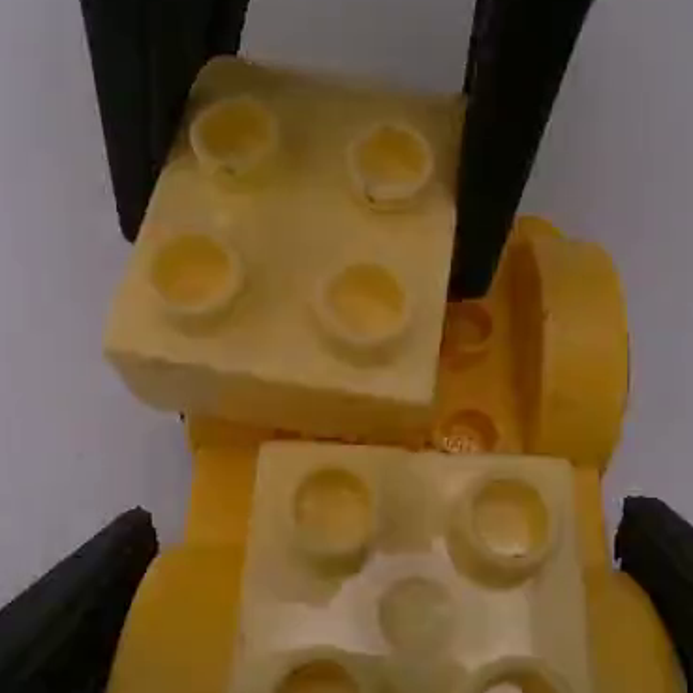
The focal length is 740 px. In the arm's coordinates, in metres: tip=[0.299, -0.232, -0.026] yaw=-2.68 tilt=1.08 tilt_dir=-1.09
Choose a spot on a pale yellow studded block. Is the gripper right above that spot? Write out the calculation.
Pale yellow studded block: at (414, 616)
Going straight down, the gripper lands at: (391, 545)
Error right in the image: about 0.002 m
Error up in the image: about -0.013 m
Image right, in the arm's axes = (cos(yaw), sin(yaw)) = (cos(-2.68), sin(-2.68)) = (-0.895, -0.445)
Image up, in the arm's axes = (-sin(yaw), cos(yaw)) = (0.445, -0.895)
Move = error right * image right + error up * image up = 0.002 * (-0.895, -0.445) + (-0.013) * (0.445, -0.895) = (-0.008, 0.011) m
Target = tip + move = (0.299, -0.232) + (-0.008, 0.011) = (0.291, -0.221) m
Length of the move = sqrt((-0.008)^2 + 0.011^2) = 0.014 m
Lined up (within 0.02 m)? 0.014 < 0.02, so yes
